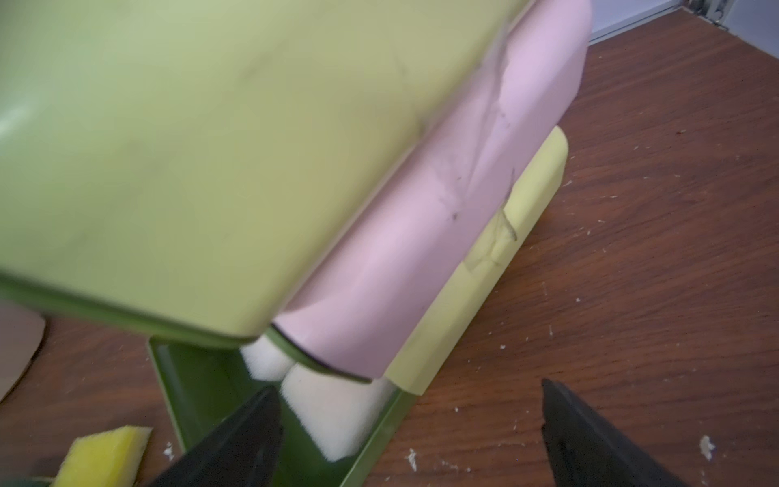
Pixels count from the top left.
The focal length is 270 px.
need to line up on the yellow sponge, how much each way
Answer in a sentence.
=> Jog 10.2 inches to the left and 6.9 inches down.
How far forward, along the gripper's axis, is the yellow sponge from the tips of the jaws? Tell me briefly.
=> Around 2.6 inches to go.
